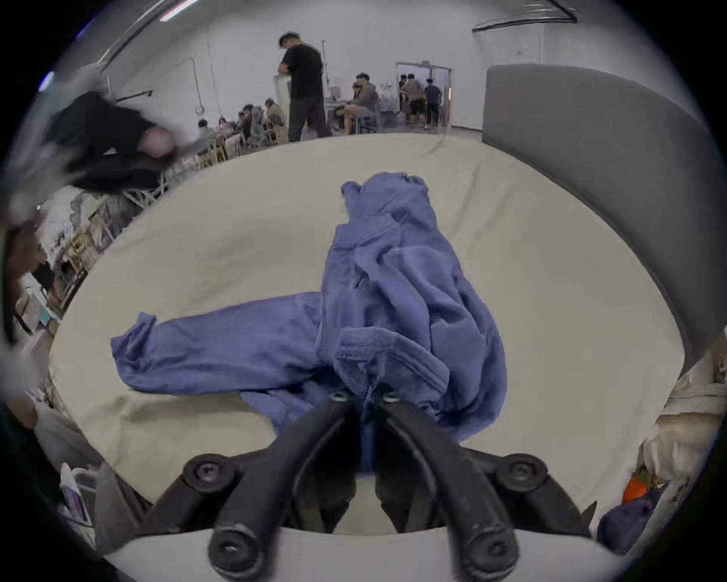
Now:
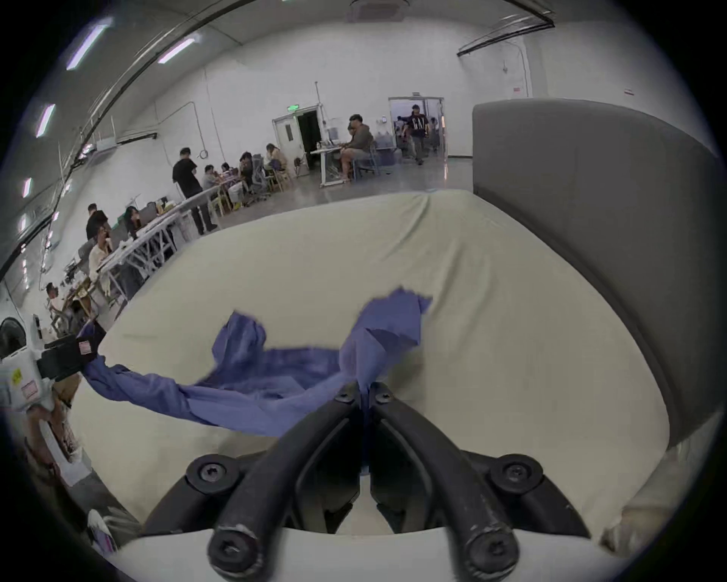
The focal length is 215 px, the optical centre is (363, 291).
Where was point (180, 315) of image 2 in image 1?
[186, 212]
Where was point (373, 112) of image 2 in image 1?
[379, 76]
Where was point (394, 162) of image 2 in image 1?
[396, 125]
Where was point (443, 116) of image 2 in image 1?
[450, 88]
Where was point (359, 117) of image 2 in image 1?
[366, 76]
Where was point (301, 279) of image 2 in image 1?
[328, 169]
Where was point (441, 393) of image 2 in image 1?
[490, 233]
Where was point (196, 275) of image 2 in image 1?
[204, 187]
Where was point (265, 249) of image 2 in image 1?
[281, 160]
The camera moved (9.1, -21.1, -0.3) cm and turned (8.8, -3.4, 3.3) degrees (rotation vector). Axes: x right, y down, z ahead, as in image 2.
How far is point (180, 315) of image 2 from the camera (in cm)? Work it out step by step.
Match in image 1: (186, 212)
Lens distortion: too large to triangulate
Depth by eye ≈ 54.4 cm
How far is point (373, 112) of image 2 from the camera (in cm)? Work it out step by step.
Match in image 1: (379, 76)
Lens distortion: too large to triangulate
Depth by eye ≈ 490.7 cm
